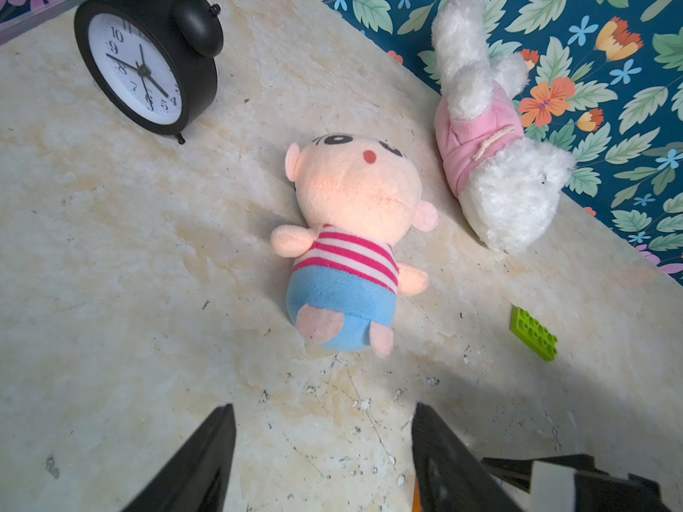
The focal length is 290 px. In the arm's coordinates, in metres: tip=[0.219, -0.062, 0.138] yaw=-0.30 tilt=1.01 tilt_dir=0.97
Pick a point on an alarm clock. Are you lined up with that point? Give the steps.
Alarm clock: pixel (149, 66)
Where the gripper would land if it went straight down: (249, 416)
Offset right in the picture: about -0.109 m
Offset up in the picture: about 0.213 m
Picture right, in the arm's axes = (cos(yaw), sin(yaw)) = (cos(-0.30), sin(-0.30)) = (0.955, -0.296)
Picture up, in the arm's axes = (-sin(yaw), cos(yaw)) = (0.296, 0.955)
Move = offset right * picture right + offset up * picture up = -0.109 * (0.955, -0.296) + 0.213 * (0.296, 0.955) = (-0.041, 0.236) m
New position = tip + move = (0.219, -0.062) + (-0.041, 0.236) = (0.178, 0.174) m
Length of the move = sqrt((-0.041)^2 + 0.236^2) = 0.240 m
Lined up (within 0.02 m)? 0.240 >= 0.02, so no
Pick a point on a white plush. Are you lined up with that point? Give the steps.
White plush: pixel (500, 158)
Where the gripper would land if it went straight down: (249, 416)
Offset right in the picture: about 0.228 m
Offset up in the picture: about 0.235 m
Picture right, in the arm's axes = (cos(yaw), sin(yaw)) = (cos(-0.30), sin(-0.30)) = (0.955, -0.296)
Picture up, in the arm's axes = (-sin(yaw), cos(yaw)) = (0.296, 0.955)
Move = offset right * picture right + offset up * picture up = 0.228 * (0.955, -0.296) + 0.235 * (0.296, 0.955) = (0.287, 0.157) m
New position = tip + move = (0.219, -0.062) + (0.287, 0.157) = (0.506, 0.095) m
Length of the move = sqrt(0.287^2 + 0.157^2) = 0.327 m
Lined up (within 0.02 m)? 0.327 >= 0.02, so no
